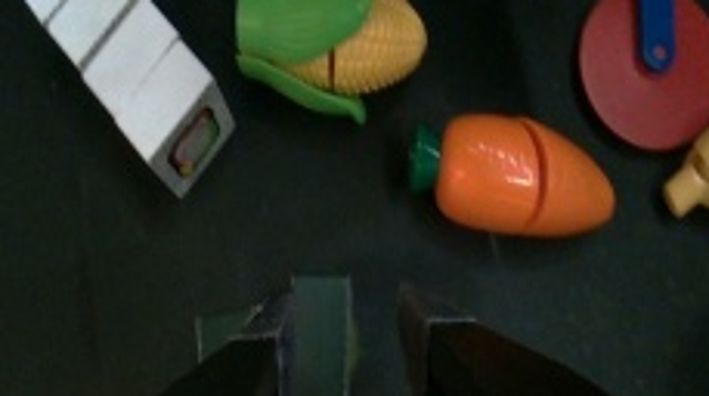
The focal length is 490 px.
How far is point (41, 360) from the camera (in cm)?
20.8
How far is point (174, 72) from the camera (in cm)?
18.6
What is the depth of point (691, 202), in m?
0.20
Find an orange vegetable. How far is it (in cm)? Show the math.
Location: (506, 174)
Edge pixels: (412, 168), (609, 182)
Size in pixels = sqrt((609 - 412)^2 + (182 - 168)^2) = 197 px
Actual size ≈ 7.8 cm
Depth = focal length * actual size / size in pixels = 490 * 7.8 / 197 = 19.4 cm
